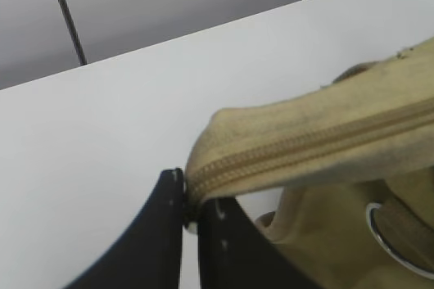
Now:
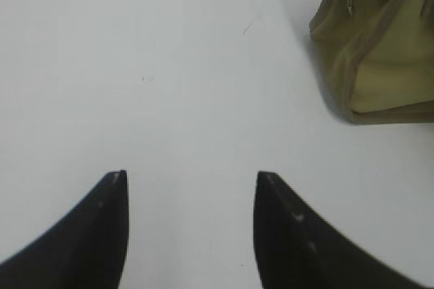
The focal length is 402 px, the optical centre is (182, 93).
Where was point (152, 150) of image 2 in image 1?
out of view
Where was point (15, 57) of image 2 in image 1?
out of view
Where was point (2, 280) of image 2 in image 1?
on the gripper
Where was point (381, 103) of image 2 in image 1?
out of view
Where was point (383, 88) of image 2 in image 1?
out of view
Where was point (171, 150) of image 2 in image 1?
out of view
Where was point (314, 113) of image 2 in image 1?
out of view
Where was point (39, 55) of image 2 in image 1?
out of view
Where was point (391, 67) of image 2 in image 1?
out of view
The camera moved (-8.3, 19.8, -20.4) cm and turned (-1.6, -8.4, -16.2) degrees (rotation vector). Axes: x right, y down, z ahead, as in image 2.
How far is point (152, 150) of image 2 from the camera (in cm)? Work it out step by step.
In image 1: out of view, so can't triangulate
Depth ~ 39.8 cm
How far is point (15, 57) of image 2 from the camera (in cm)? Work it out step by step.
In image 1: out of view, so can't triangulate
Depth ~ 47.9 cm
